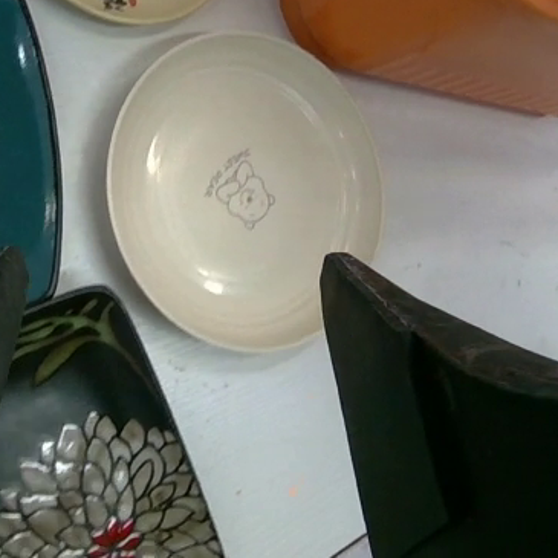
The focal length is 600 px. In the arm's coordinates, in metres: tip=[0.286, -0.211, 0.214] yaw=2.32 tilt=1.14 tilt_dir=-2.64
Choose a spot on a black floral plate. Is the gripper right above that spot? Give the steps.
Black floral plate: at (89, 477)
Spot straight below the gripper: (12, 289)
Offset right in the picture: about 0.045 m
Offset up in the picture: about -0.098 m
Picture right, in the arm's axes = (cos(yaw), sin(yaw)) = (cos(2.32), sin(2.32)) = (-0.681, 0.732)
Picture up, in the arm's axes = (-sin(yaw), cos(yaw)) = (-0.732, -0.681)
Move = offset right * picture right + offset up * picture up = 0.045 * (-0.681, 0.732) + (-0.098) * (-0.732, -0.681) = (0.041, 0.100) m
Goal = tip + move = (0.286, -0.211) + (0.041, 0.100) = (0.327, -0.111) m
Distance to move = sqrt(0.041^2 + 0.100^2) = 0.108 m
Lined up (within 0.02 m)? 0.108 >= 0.02, so no
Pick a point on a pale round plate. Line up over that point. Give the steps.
Pale round plate: at (245, 171)
Spot straight below the gripper: (12, 289)
Offset right in the picture: about 0.144 m
Offset up in the picture: about 0.079 m
Picture right, in the arm's axes = (cos(yaw), sin(yaw)) = (cos(2.32), sin(2.32)) = (-0.681, 0.732)
Picture up, in the arm's axes = (-sin(yaw), cos(yaw)) = (-0.732, -0.681)
Move = offset right * picture right + offset up * picture up = 0.144 * (-0.681, 0.732) + 0.079 * (-0.732, -0.681) = (-0.156, 0.052) m
Goal = tip + move = (0.286, -0.211) + (-0.156, 0.052) = (0.130, -0.159) m
Distance to move = sqrt((-0.156)^2 + 0.052^2) = 0.164 m
Lined up before the move (within 0.02 m)? 0.164 >= 0.02, so no
